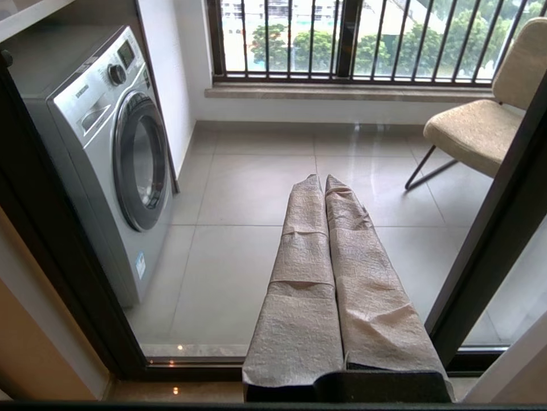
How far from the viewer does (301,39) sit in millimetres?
2067

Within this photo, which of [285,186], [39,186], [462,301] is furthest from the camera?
[285,186]

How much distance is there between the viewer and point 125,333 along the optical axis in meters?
1.027

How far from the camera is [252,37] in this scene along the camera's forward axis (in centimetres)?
206.6

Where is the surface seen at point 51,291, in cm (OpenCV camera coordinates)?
(-51.2, 20.0, 87.3)

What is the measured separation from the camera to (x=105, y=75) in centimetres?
108.4

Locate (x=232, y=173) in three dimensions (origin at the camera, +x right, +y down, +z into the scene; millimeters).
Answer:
(-211, -160, 1985)

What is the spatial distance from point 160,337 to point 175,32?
1.421 meters

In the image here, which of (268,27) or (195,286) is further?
(268,27)

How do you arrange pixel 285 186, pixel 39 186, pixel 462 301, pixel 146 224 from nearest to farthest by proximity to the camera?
pixel 39 186, pixel 462 301, pixel 146 224, pixel 285 186

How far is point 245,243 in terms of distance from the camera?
64.76 inches

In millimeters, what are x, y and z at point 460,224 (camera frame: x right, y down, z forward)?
(906, 94, 1746)

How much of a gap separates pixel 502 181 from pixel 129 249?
107.5 centimetres

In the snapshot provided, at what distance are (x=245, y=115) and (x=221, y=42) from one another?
0.411 meters

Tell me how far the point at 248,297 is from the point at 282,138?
1081mm

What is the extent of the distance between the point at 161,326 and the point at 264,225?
621mm

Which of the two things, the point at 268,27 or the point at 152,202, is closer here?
the point at 152,202

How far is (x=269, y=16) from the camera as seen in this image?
78.50 inches

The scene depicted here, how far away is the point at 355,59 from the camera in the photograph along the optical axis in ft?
6.979

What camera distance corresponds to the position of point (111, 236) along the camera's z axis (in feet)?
3.785

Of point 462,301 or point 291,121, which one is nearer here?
point 462,301

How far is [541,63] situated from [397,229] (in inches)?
39.57

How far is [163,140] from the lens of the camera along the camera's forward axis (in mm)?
1506
